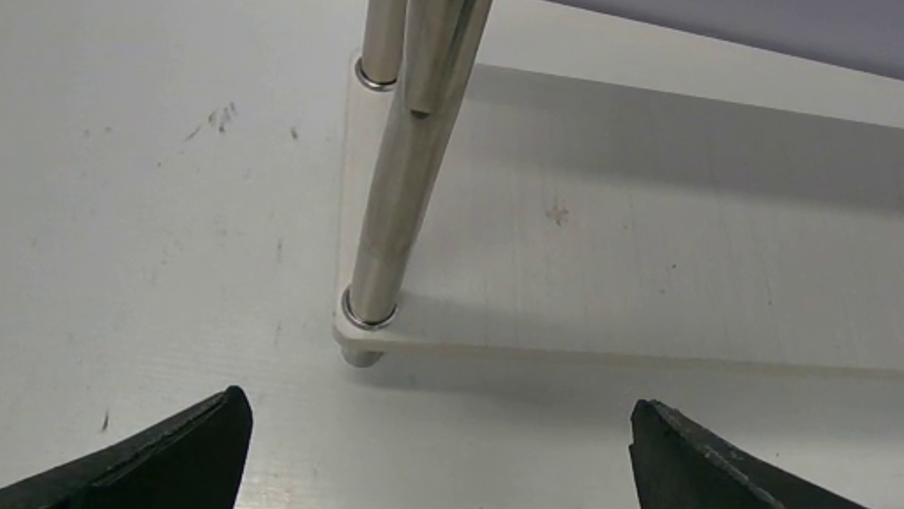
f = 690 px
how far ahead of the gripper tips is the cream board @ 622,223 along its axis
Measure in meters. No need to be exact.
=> ~0.24 meters.
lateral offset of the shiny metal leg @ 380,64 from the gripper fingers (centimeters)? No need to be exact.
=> Left: 5 centimeters.
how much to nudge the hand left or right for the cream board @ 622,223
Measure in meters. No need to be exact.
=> Right: 0.10 meters.
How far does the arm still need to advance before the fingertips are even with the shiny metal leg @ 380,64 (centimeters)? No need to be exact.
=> ~30 centimeters.
